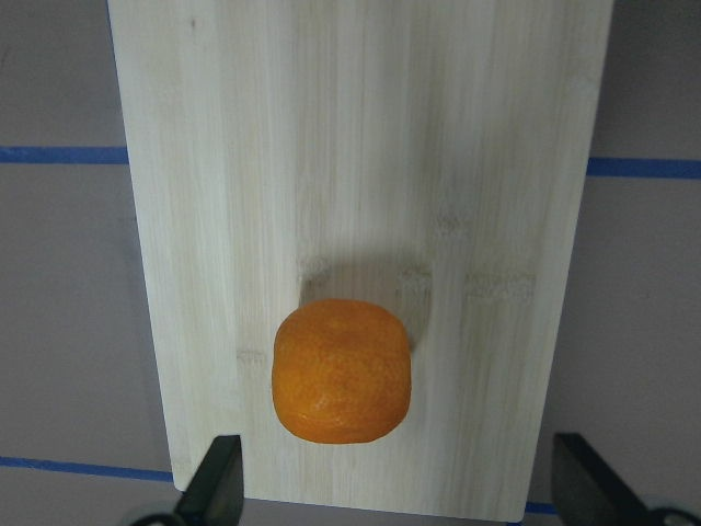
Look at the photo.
[request] Is the breadth of the orange smaller than 0.026m?
a: No
b: Yes
[reply] a: No
[request] Find the distance between the orange and the camera.
a: 0.104m
b: 0.211m
c: 0.051m
[reply] b: 0.211m
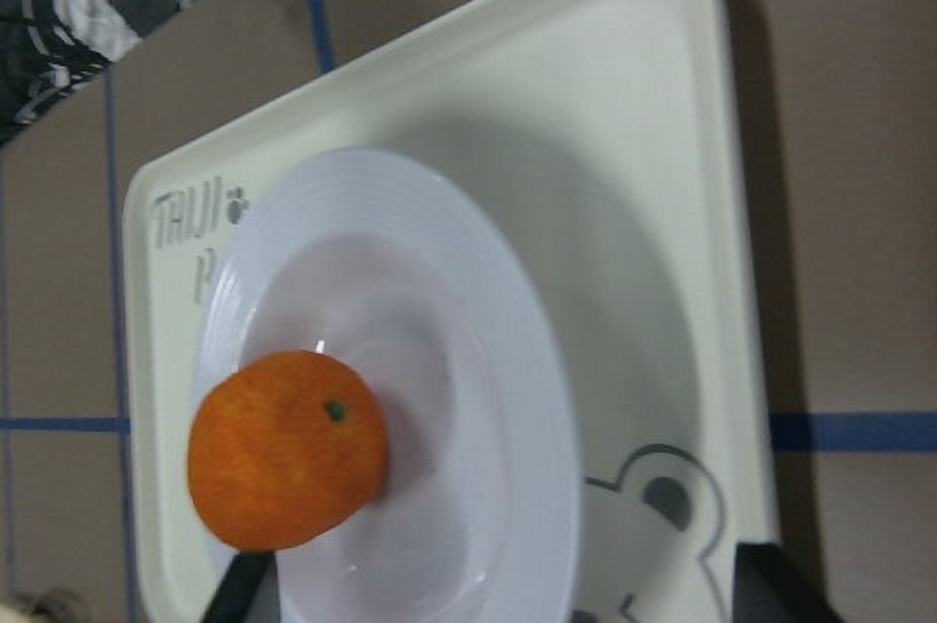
[request] Find the distance between the orange and the camera.
a: 0.058m
b: 0.126m
c: 0.585m
d: 0.271m
[reply] d: 0.271m
